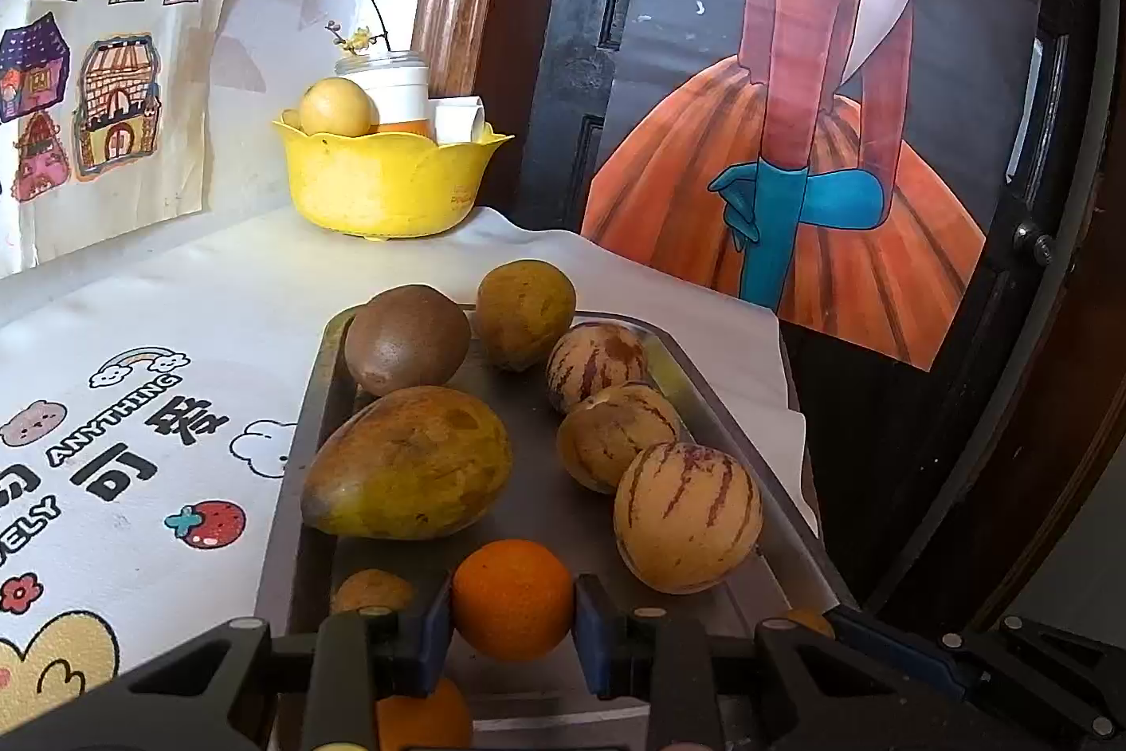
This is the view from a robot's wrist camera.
is the yellow-green fruit seen at (421, 462) narrow enough for a gripper opening of 1.2 inches? (yes/no)
no
i want the small orange fruit seen at (514, 591) where the yellow bowl seen at (381, 184) is. how far left/right, up/down and forward/back in camera terms?
left 4.0 inches, up 9.3 inches, forward 11.2 inches
Which way does the yellow-green fruit seen at (421, 462) have to go in the picture to reach the small orange fruit seen at (514, 591)? Up or down?
down
What 3D move in camera directions (left/right, up/down, forward/back) takes the metal tray seen at (540, 702) to the position of the small orange fruit seen at (514, 591)?
left 0.3 inches, up 1.6 inches, back 1.1 inches
Is the yellow bowl seen at (381, 184) a place that the yellow-green fruit seen at (421, 462) reaches by moving closer to the camera or farther from the camera?
farther
